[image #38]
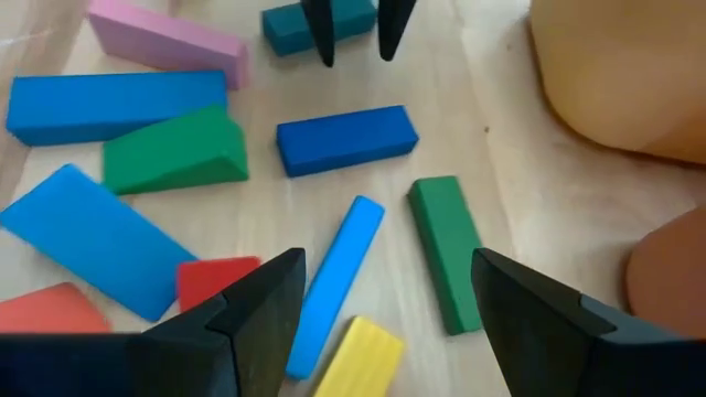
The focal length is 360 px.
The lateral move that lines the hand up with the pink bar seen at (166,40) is 10.3 cm left.
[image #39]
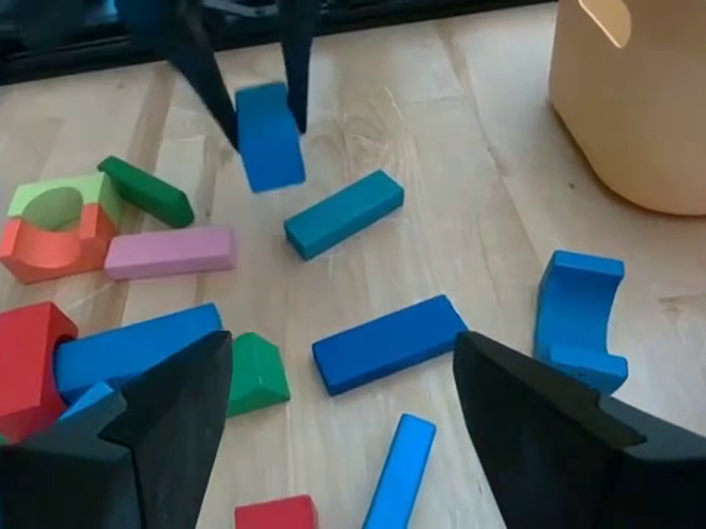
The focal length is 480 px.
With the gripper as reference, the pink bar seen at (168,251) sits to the left.
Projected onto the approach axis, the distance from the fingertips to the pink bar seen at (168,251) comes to 16.8 cm.
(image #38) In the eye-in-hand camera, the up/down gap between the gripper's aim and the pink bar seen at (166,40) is 6.7 cm up.
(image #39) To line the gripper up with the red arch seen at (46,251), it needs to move 16.8 cm left.
